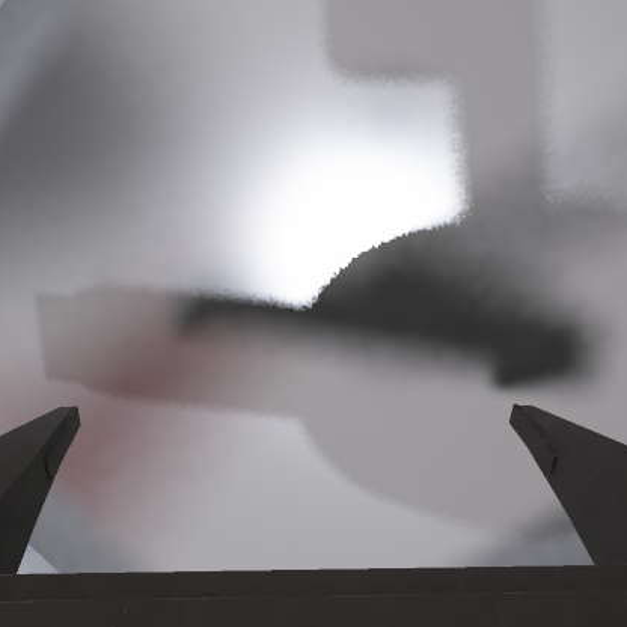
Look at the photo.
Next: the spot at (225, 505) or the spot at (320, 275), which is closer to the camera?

spot at (320, 275)

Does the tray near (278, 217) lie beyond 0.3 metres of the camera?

no

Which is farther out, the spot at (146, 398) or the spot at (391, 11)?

spot at (146, 398)

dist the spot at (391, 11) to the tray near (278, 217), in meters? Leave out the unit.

0.052

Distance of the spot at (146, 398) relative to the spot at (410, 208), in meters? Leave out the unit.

0.093

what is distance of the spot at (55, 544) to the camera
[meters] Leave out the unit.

0.174

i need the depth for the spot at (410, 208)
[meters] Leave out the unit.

0.127

